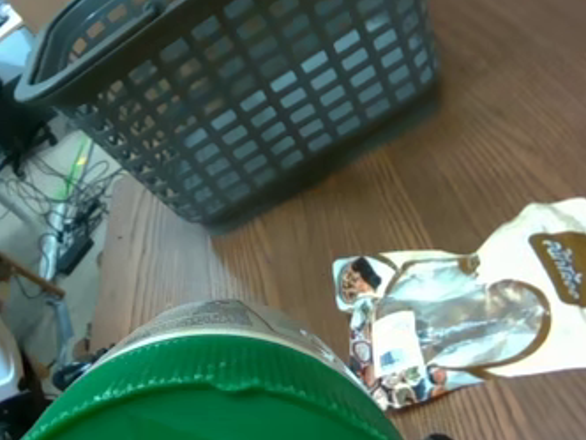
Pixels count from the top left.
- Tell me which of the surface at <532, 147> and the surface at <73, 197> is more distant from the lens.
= surface at <73, 197>
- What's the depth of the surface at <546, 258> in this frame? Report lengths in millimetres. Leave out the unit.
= 454
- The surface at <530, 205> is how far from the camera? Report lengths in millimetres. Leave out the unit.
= 514
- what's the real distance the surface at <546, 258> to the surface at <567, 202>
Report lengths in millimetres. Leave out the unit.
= 87
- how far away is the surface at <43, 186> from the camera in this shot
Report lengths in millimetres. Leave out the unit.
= 3878
